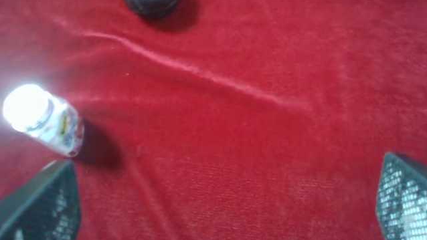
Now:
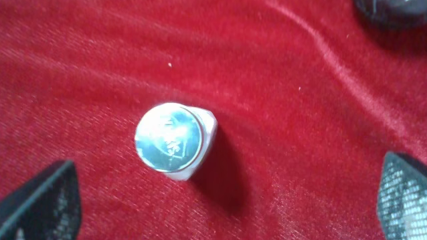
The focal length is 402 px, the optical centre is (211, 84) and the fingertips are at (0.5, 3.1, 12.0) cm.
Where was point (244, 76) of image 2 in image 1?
[89, 82]
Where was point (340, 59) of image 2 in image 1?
[144, 48]
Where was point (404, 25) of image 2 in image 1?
[163, 9]
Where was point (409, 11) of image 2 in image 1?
out of view
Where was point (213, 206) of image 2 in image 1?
[99, 169]
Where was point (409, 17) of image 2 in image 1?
[158, 2]
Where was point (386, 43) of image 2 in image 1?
[166, 27]
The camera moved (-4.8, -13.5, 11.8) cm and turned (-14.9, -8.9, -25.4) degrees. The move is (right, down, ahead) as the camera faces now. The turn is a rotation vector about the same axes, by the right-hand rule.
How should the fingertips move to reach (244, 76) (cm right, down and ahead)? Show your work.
Same point in image 1: (89, 82)
Lens distortion: small
Without the rotation = (89, 82) rotated by (14.9, 8.9, 25.4) degrees = (185, -60)
Disparity in y = -60 - 76 = -136 px
Pixels from centre = -60 - 84 = -144 px
Depth = (focal length * move down - pixels from centre * move ahead) / disparity = (402 * (-13.5) - (-144) * 11.8) / (-136) = (-5427 - (-1699.2)) / (-136) = -3727.8 / (-136) = 27.4 cm
Right of the camera = (x - centre x) * depth / focal length = (244 - 211) * 27.4 / 402 = 2.2 cm
Down from the camera = (y - centre y) * depth / focal length = (76 - 84) * 27.4 / 402 = -0.5 cm
Offset = (right, down, depth) - fingertips = (2.2, -0.5, 27.4) - (0.5, 3.1, 12.0) = (1.7, -3.6, 15.4) cm
Between the fingers? no
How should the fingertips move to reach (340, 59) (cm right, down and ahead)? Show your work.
Same point in image 1: (144, 48)
Lens distortion: small
Without the rotation = (144, 48) rotated by (14.9, 8.9, 25.4) degrees = (250, -72)
Disparity in y = -72 - 59 = -131 px
Pixels from centre = -72 - 84 = -156 px
Depth = (focal length * move down - pixels from centre * move ahead) / disparity = (402 * (-13.5) - (-156) * 11.8) / (-131) = (-5427 - (-1840.8)) / (-131) = -3586.2 / (-131) = 27.4 cm
Right of the camera = (x - centre x) * depth / focal length = (340 - 211) * 27.4 / 402 = 8.8 cm
Down from the camera = (y - centre y) * depth / focal length = (59 - 84) * 27.4 / 402 = -1.7 cm
Offset = (right, down, depth) - fingertips = (8.8, -1.7, 27.4) - (0.5, 3.1, 12.0) = (8.3, -4.8, 15.4) cm
Between the fingers? no
